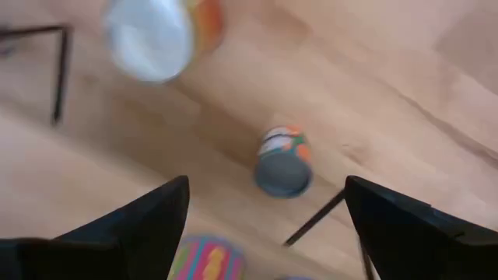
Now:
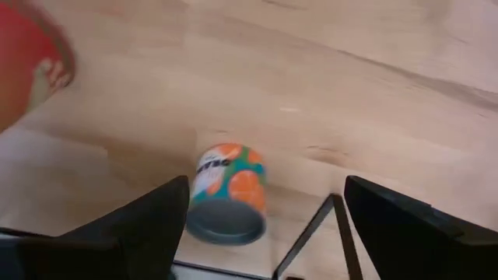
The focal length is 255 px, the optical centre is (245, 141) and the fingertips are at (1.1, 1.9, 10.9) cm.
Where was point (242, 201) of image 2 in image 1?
[304, 159]
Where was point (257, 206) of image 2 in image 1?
[310, 167]
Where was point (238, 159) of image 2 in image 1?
[300, 137]
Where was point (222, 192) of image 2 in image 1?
[292, 150]
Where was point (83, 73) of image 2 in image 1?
[224, 48]
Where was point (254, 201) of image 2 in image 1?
[308, 163]
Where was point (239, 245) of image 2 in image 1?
[282, 198]
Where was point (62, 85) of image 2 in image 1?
[211, 51]
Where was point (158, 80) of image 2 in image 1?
[268, 69]
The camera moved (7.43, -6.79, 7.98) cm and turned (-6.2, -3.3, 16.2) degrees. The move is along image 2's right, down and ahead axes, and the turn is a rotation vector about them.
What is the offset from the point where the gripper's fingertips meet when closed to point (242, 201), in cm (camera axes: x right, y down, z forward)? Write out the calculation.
Same point in image 1: (304, 159)
Lens distortion: small
Corrected for the turn = (304, 159) rotated by (6.2, 3.3, -16.2) degrees = (318, 112)
Disparity in y = 112 - 201 = -89 px
Pixels from centre = 112 - 141 = -29 px
Depth = (focal length * move down - pixels from centre * move ahead) / disparity = (255 * (-6.79) - (-29) * 7.98) / (-89) = (-1731.45 - (-231.42)) / (-89) = -1500.03 / (-89) = 16.9 cm
Right of the camera = (x - centre x) * depth / focal length = (242 - 245) * 16.9 / 255 = -0.2 cm
Down from the camera = (y - centre y) * depth / focal length = (201 - 141) * 16.9 / 255 = 4.0 cm
From the fingertips = (right, down, depth) - fingertips = (-0.2, 4.0, 16.9) - (1.1, 1.9, 10.9) = (-1.3, 2.1, 6.0) cm
Between the fingers? no
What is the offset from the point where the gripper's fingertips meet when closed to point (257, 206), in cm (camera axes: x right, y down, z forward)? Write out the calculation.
Same point in image 1: (310, 167)
Lens distortion: small
Corrected for the turn = (310, 167) rotated by (6.2, 3.3, -16.2) degrees = (326, 118)
Disparity in y = 118 - 206 = -88 px
Pixels from centre = 118 - 141 = -23 px
Depth = (focal length * move down - pixels from centre * move ahead) / disparity = (255 * (-6.79) - (-23) * 7.98) / (-88) = (-1731.45 - (-183.54)) / (-88) = -1547.91 / (-88) = 17.6 cm
Right of the camera = (x - centre x) * depth / focal length = (257 - 245) * 17.6 / 255 = 0.8 cm
Down from the camera = (y - centre y) * depth / focal length = (206 - 141) * 17.6 / 255 = 4.5 cm
From the fingertips = (right, down, depth) - fingertips = (0.8, 4.5, 17.6) - (1.1, 1.9, 10.9) = (-0.3, 2.6, 6.7) cm
Between the fingers? no
